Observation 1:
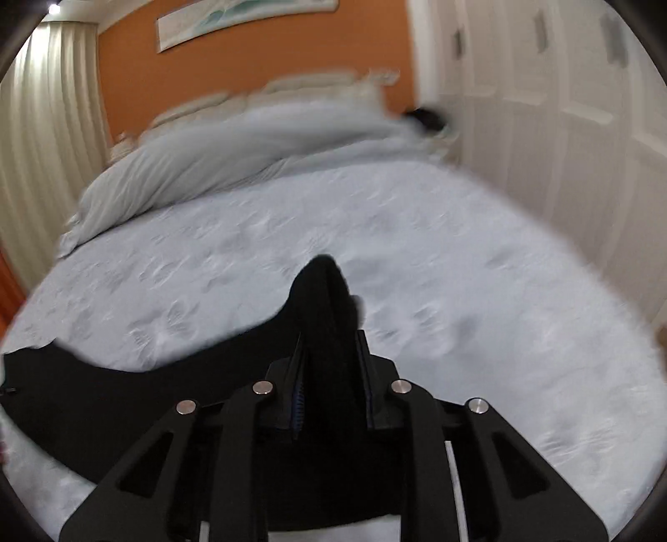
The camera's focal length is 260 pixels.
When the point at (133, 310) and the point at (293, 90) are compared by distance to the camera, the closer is the point at (133, 310).
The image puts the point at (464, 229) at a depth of 43.4cm.
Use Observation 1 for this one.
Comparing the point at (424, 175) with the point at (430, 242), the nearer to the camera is the point at (430, 242).
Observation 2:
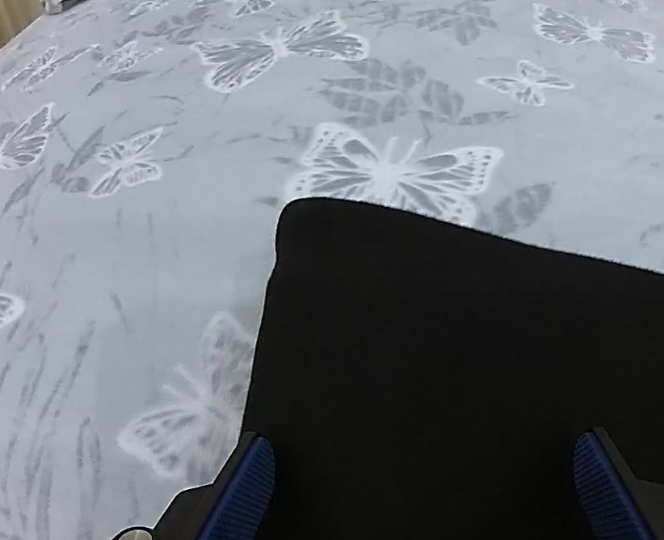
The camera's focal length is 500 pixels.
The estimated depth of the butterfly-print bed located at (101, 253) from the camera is 25.2cm.
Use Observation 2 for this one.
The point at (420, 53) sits 36.7cm from the camera.
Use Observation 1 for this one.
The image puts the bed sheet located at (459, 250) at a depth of 38.5cm.
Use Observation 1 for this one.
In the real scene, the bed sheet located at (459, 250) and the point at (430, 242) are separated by 5.3cm, point to point.
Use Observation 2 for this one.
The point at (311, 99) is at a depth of 33.0cm.
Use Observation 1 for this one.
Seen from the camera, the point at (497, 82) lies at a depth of 90.5cm.
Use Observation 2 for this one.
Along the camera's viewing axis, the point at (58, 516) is 15.9cm out.
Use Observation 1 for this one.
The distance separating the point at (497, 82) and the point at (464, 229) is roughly 125.8cm.
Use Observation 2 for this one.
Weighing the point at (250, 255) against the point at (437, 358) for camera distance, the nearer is the point at (437, 358).
